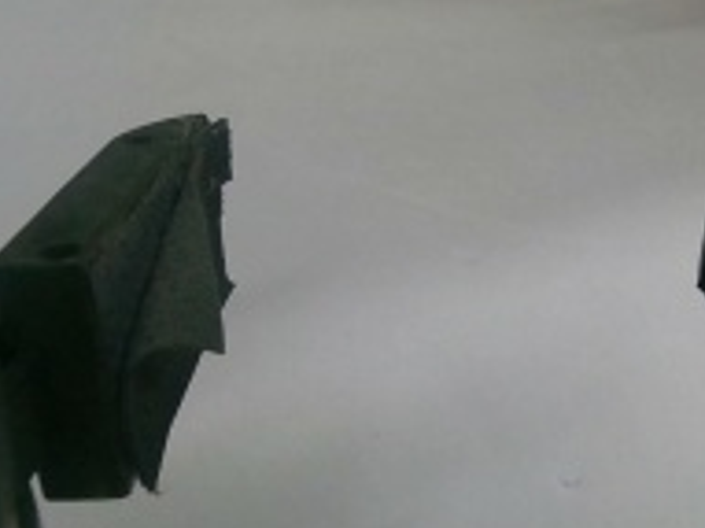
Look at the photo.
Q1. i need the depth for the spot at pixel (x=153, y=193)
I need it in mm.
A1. 90 mm.

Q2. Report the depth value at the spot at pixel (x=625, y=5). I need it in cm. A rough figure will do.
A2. 27 cm.

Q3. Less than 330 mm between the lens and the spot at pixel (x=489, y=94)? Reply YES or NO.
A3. YES.

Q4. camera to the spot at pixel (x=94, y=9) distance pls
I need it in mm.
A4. 223 mm.

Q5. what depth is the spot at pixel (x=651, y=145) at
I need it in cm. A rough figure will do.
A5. 22 cm.

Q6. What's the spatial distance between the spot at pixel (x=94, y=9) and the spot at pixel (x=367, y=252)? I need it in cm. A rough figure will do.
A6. 11 cm.

